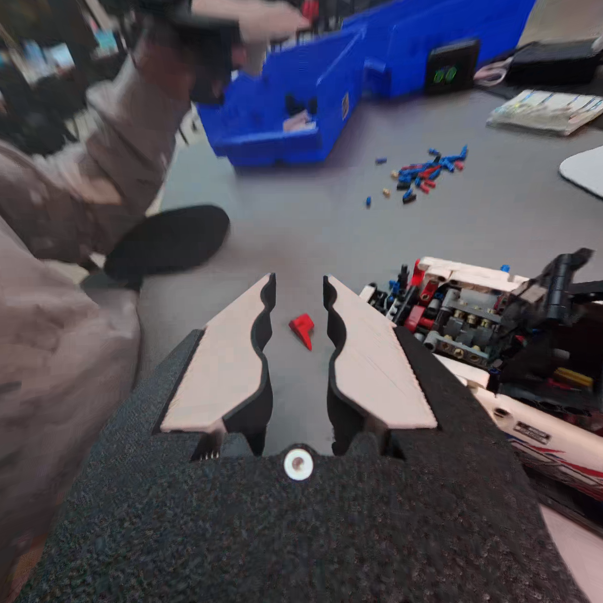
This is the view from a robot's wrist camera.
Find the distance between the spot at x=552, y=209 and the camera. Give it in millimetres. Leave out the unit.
241
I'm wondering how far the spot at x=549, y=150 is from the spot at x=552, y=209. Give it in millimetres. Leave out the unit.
109
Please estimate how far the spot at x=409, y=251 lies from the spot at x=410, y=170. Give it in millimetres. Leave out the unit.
140
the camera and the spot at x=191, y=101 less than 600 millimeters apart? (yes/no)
Yes.
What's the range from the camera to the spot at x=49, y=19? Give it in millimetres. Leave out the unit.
3177
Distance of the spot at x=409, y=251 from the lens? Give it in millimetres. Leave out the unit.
255
